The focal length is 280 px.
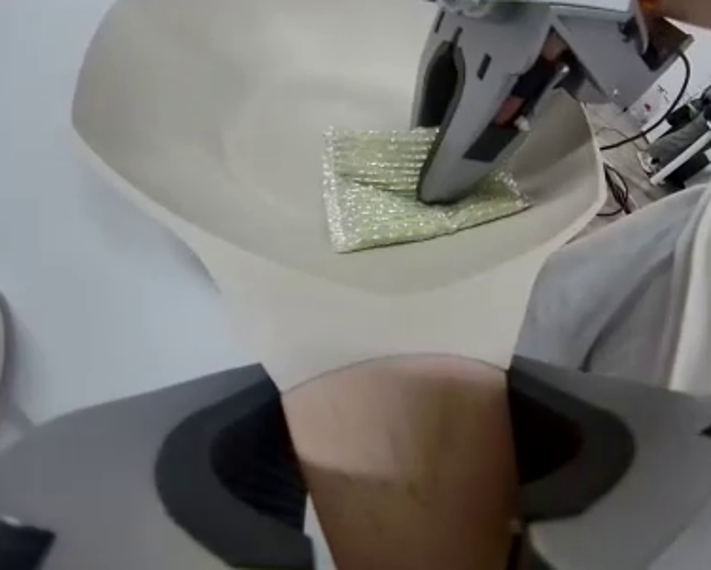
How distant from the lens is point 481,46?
80mm

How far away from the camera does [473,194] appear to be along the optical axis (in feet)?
0.51

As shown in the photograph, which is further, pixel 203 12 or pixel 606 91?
pixel 203 12

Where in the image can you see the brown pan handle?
(381,514)

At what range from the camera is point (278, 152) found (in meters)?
0.19

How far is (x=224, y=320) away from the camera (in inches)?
6.15

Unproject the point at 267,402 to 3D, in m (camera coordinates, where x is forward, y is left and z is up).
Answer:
(0.086, 0.026, -0.036)

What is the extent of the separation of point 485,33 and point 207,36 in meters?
0.20

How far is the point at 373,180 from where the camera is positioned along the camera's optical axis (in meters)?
0.17

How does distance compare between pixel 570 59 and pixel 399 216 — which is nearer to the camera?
pixel 570 59

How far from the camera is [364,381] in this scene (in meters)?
0.08

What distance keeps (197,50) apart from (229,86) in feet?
0.12

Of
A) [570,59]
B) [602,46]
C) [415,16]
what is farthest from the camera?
[415,16]

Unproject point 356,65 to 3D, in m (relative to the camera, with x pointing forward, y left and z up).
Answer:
(0.216, 0.004, 0.203)

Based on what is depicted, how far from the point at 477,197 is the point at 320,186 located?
0.10m

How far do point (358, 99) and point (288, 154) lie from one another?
0.290 ft

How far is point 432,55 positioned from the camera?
121 mm

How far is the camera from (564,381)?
0.247 feet
